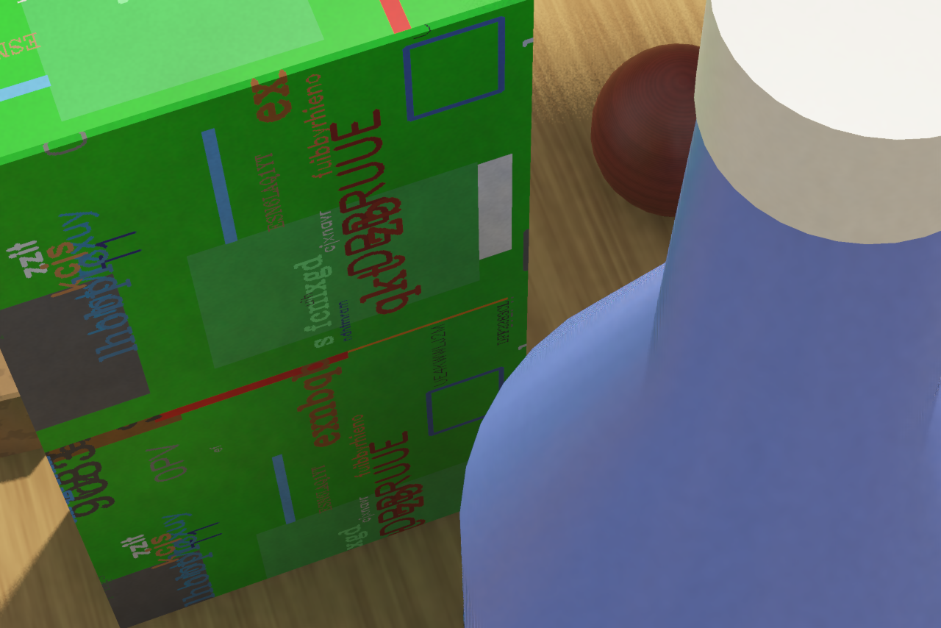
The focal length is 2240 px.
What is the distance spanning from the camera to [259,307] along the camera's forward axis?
15.09 inches

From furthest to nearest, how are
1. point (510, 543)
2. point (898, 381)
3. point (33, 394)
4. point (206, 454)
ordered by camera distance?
point (206, 454) → point (33, 394) → point (510, 543) → point (898, 381)

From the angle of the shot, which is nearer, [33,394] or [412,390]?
[33,394]

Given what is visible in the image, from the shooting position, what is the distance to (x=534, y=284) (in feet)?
1.705

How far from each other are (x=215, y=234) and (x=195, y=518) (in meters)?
0.103

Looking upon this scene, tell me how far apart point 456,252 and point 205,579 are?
0.388 feet

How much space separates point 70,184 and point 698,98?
15.3 centimetres

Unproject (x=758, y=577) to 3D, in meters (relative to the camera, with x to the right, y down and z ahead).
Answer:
(0.032, 0.029, 0.248)

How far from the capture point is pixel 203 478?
0.432 metres

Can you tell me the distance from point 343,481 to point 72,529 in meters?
0.072

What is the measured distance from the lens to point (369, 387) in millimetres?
424

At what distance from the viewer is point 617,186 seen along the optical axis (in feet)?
1.674

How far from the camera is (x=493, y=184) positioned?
37.6 centimetres

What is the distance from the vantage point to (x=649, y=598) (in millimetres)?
256

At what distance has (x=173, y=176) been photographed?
0.340m

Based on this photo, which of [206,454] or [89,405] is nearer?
[89,405]

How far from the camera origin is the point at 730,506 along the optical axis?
0.796ft

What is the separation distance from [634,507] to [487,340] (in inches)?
6.91

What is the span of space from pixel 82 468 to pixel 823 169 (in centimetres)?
24.8

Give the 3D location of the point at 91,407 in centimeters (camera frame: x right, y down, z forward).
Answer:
(-6.6, 1.6, 39.2)

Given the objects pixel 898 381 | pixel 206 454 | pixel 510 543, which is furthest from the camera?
pixel 206 454

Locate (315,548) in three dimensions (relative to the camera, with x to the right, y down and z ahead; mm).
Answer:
(-33, 50, 480)
